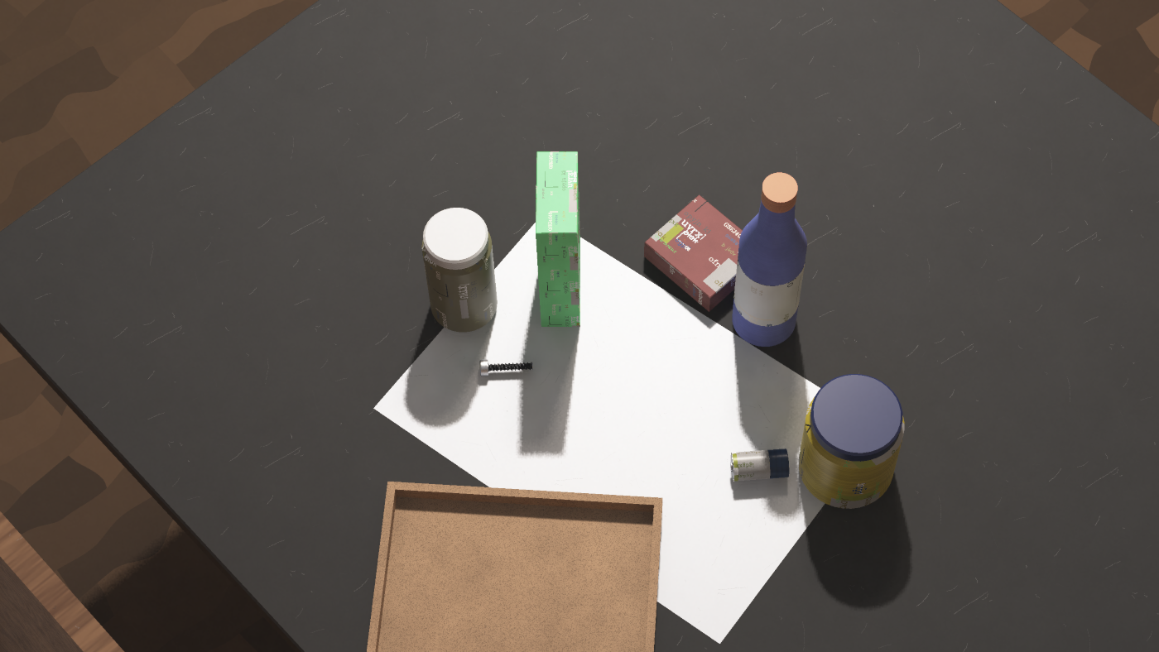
**How far off is the jar @ (x=459, y=270) from whoever took this picture?**
Approximately 6.5 ft.

**Find the distance between the battery @ (x=759, y=464) and the camera.**
Approximately 6.5 ft.

**Tell me how far into the scene the box @ (x=698, y=252) sits, measured from the camera.**
Approximately 6.8 ft.

**depth of the spot at pixel (x=351, y=82)**
Approximately 7.3 ft.

**In this picture, how far from the camera is the spot at pixel (x=879, y=347)?**
Approximately 6.8 ft.

**is the camera less than 20 ft away from the spot at pixel (x=651, y=518)**
Yes.

**Check whether the distance from the camera to the spot at pixel (x=642, y=534) exceeds 12 ft.**
No.

**The spot at pixel (x=869, y=137) or the spot at pixel (x=270, y=641): which one is farther away from the camera?**
The spot at pixel (x=270, y=641).

